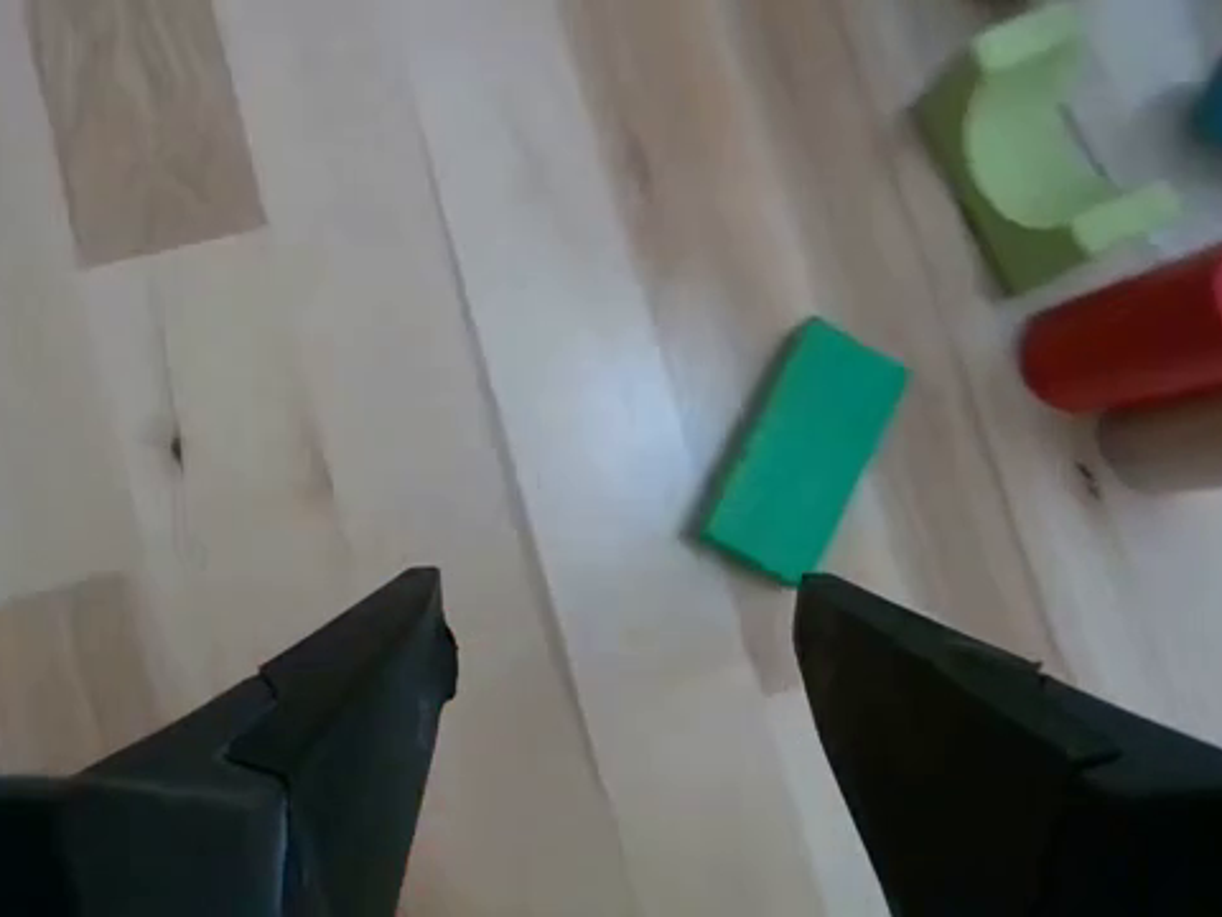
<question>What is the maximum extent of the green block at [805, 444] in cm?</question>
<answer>6.1cm.</answer>
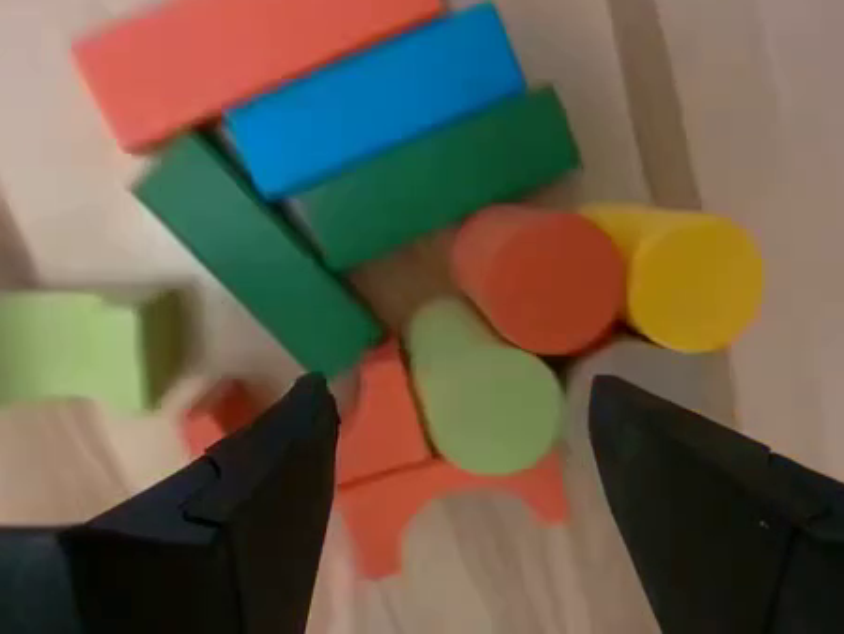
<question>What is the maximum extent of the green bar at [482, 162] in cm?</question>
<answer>7.6cm.</answer>
